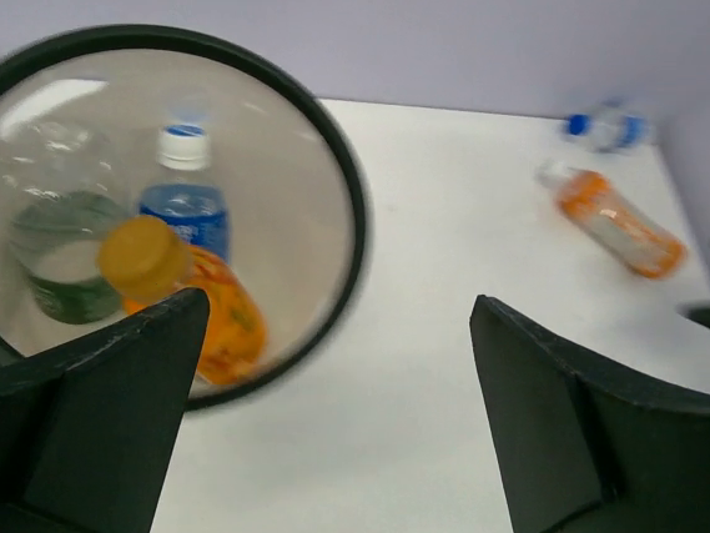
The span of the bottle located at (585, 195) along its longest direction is 8.6 inches.
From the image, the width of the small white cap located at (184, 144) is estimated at 1.2 inches.
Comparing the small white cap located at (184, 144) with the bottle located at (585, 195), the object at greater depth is the bottle.
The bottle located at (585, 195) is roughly 2.4 inches across.
